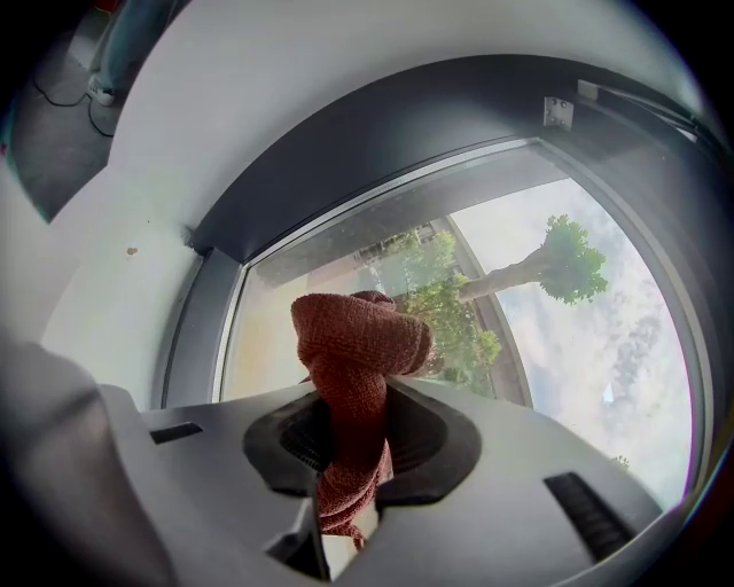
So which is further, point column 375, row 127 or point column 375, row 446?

point column 375, row 127

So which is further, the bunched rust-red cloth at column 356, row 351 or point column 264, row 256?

point column 264, row 256

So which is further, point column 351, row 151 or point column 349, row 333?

point column 351, row 151

